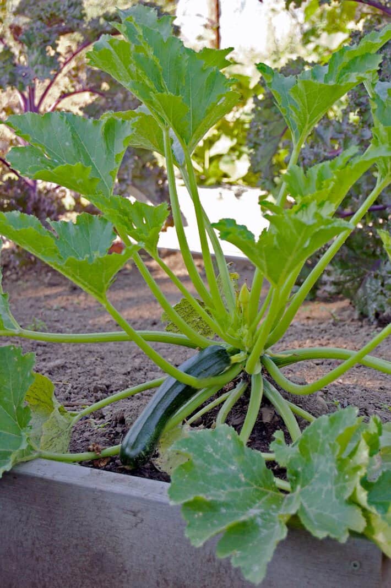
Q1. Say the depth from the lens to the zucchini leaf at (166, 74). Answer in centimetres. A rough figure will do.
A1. 135 centimetres

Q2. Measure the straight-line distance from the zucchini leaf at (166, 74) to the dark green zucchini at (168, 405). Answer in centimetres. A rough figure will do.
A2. 42 centimetres

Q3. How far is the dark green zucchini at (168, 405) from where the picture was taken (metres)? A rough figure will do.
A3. 1.34 metres

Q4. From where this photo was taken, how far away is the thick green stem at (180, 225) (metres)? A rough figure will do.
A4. 1.37 metres

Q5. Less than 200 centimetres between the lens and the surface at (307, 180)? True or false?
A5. true

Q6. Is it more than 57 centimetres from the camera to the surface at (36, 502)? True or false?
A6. true

